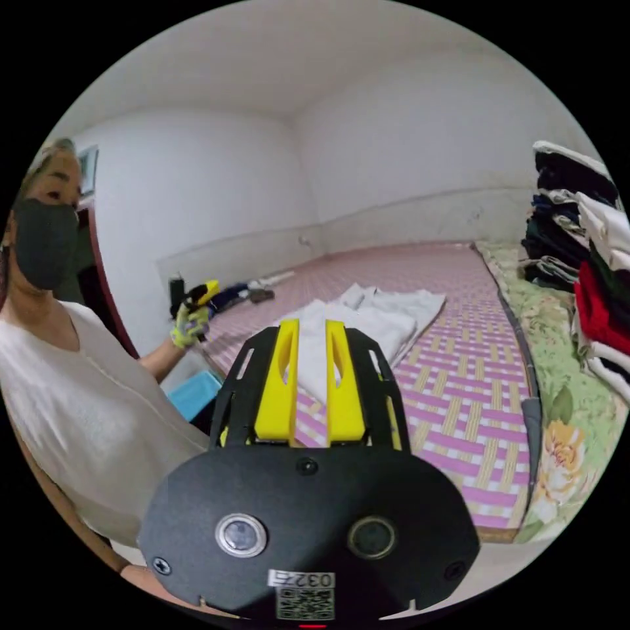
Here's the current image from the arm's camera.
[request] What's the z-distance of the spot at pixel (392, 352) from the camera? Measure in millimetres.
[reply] Its depth is about 320 mm.
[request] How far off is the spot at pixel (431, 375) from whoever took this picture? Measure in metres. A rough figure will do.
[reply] 0.27 m from the camera.
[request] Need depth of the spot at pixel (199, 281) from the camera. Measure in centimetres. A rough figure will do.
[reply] It's 147 cm away.
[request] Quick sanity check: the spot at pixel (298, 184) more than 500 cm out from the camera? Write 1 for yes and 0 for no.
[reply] 0
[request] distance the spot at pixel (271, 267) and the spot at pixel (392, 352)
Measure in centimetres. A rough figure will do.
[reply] I'd say 192 cm.
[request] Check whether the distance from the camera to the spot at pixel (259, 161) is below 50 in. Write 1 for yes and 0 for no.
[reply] 0
